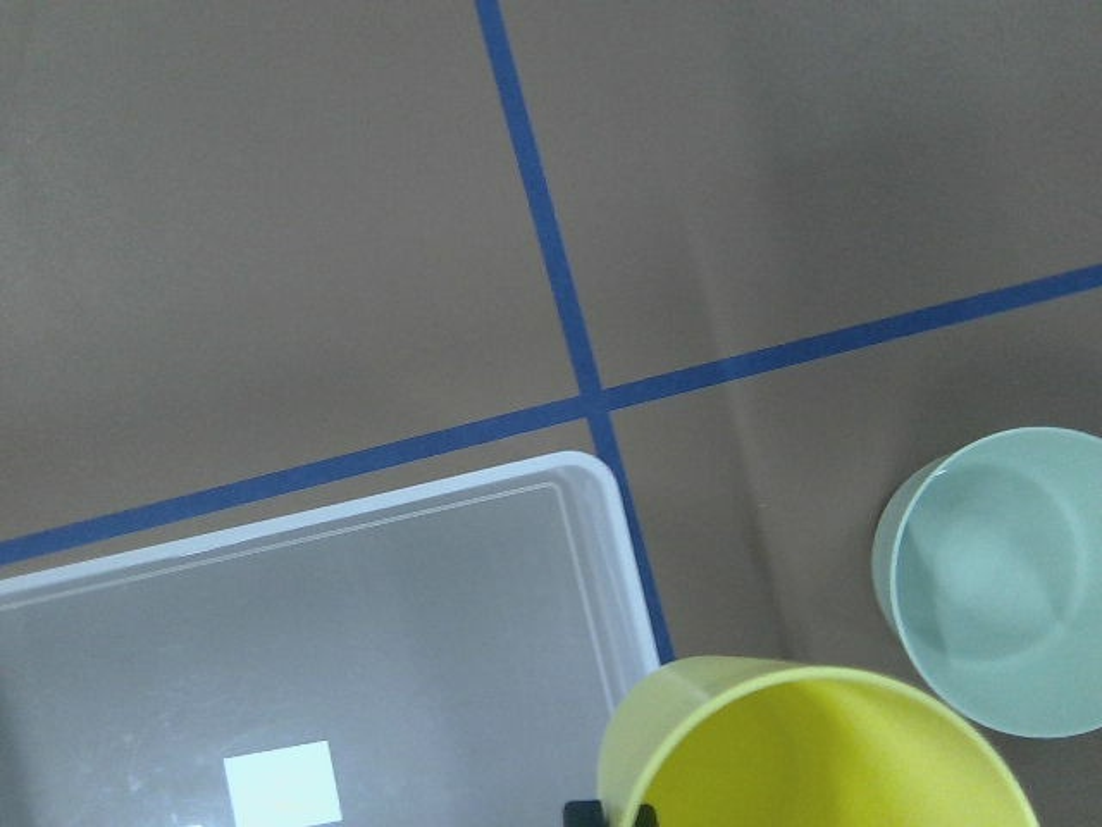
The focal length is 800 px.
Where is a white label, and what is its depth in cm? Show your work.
Pixel: (279, 784)
Opposite edges: (229, 799), (334, 780)
Size in the image = sqrt((334 - 229)^2 + (799 - 780)^2) = 107 px
Real size: about 4.3 cm
Distance from the camera = focal length * real size / size in the image = 800 * 4.3 / 107 = 32.1 cm
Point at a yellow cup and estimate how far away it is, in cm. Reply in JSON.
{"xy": [810, 758], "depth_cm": 21.5}
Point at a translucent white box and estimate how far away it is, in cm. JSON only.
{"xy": [346, 655], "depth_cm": 32.3}
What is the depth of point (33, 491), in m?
0.320
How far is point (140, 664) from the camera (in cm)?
32.1
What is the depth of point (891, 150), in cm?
33.1
